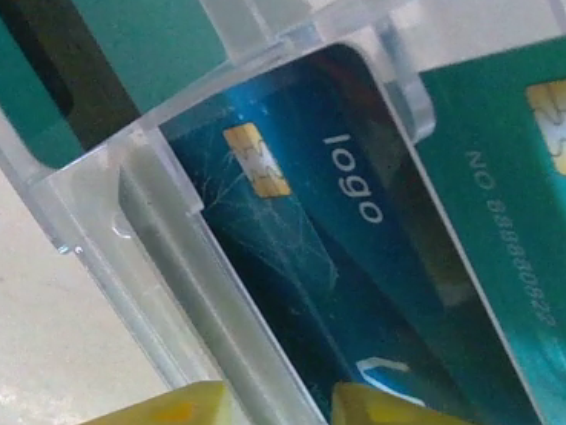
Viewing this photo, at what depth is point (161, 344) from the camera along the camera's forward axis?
133mm

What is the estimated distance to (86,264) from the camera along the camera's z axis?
125 mm

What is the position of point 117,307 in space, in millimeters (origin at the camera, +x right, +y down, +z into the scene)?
(-35, 20, 129)

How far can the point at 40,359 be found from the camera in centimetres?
13.2

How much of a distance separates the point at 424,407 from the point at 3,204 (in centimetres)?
9.1

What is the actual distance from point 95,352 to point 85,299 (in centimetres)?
1.2

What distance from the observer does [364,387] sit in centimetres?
8.7

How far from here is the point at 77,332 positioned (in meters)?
0.13

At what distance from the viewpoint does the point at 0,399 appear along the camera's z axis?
0.436ft

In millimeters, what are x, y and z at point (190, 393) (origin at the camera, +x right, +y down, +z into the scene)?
(-13, 26, 86)

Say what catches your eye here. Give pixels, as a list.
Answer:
- dark blue card [309,243]

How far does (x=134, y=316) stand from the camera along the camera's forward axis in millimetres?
130

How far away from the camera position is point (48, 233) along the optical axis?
0.404 ft
